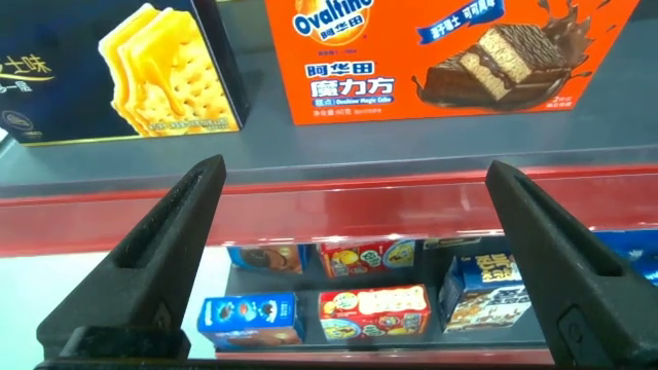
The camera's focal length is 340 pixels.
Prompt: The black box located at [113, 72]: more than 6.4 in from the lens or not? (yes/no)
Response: Yes

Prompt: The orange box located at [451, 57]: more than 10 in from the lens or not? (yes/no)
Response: No

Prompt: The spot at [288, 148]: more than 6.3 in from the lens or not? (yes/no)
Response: Yes

